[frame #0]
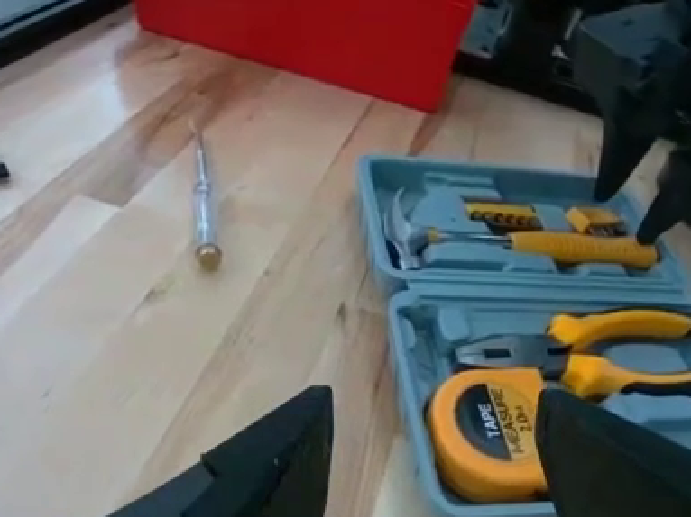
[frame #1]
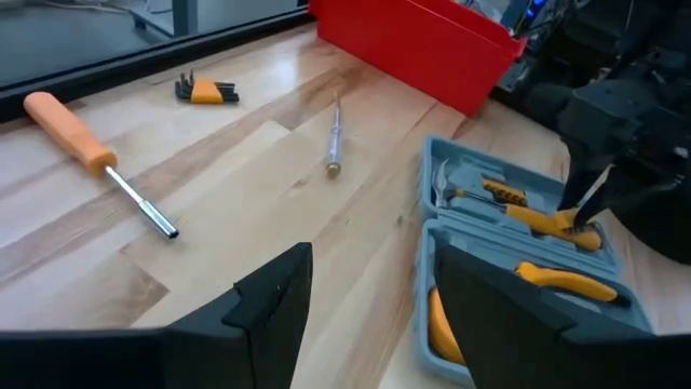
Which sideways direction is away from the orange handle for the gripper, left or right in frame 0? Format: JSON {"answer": "left"}
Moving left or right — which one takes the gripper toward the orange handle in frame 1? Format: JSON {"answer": "left"}
